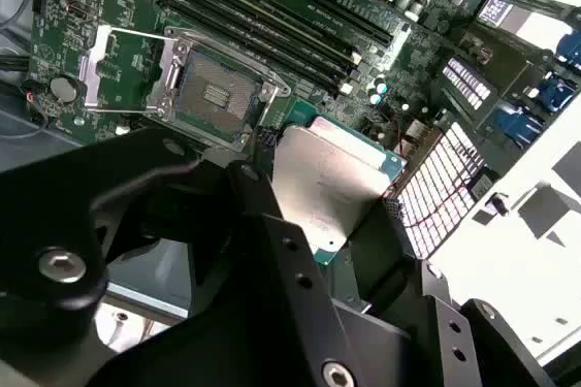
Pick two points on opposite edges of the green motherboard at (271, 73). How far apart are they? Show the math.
Real size ≈ 32.0 cm
Edge pixels: (30, 73), (436, 73)
Apparent size = 436 - 30 = 406 px
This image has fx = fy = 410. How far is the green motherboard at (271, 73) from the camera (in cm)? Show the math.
Depth = focal length * real size / apparent size = 410 * 32.0 / 406 = 32.3 cm
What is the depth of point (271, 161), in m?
0.134
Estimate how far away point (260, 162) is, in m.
0.129
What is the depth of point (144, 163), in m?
0.097
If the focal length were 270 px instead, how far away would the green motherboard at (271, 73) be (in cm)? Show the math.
Depth = focal length * real size / apparent size = 270 * 32.0 / 406 = 21.3 cm
